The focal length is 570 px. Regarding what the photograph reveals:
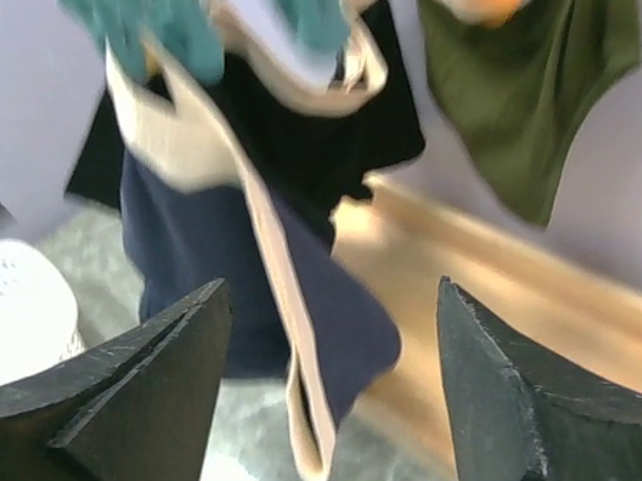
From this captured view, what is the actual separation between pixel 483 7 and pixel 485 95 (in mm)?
71

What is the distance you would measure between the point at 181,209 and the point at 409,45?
1.125 feet

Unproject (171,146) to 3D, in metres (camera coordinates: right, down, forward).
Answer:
(-0.068, -0.043, 0.261)

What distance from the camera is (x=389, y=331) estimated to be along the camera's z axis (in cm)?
43.1

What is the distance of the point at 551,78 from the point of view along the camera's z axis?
385 millimetres

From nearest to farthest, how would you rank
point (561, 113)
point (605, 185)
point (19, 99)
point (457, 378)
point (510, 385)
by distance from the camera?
point (510, 385), point (457, 378), point (561, 113), point (605, 185), point (19, 99)

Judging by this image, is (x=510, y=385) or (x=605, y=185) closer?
(x=510, y=385)

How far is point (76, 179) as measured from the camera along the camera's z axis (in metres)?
0.39

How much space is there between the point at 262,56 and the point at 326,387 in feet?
0.79

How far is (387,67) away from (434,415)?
0.32 m

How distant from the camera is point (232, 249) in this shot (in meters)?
0.31

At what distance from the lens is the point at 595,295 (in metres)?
0.53

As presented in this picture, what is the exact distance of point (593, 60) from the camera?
37.5 centimetres

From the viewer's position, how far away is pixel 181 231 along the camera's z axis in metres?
0.29

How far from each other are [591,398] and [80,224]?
835 millimetres

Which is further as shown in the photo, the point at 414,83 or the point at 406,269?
the point at 406,269

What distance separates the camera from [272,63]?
0.42m

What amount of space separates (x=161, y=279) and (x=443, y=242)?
1.307 ft

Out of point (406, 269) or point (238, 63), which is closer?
point (238, 63)

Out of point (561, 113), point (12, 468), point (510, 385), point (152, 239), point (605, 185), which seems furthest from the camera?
point (605, 185)

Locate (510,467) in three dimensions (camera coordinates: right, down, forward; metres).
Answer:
(0.026, 0.031, 0.077)

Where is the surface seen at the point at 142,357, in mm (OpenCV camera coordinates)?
(-29, 19, 95)

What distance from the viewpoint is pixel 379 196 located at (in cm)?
69.2
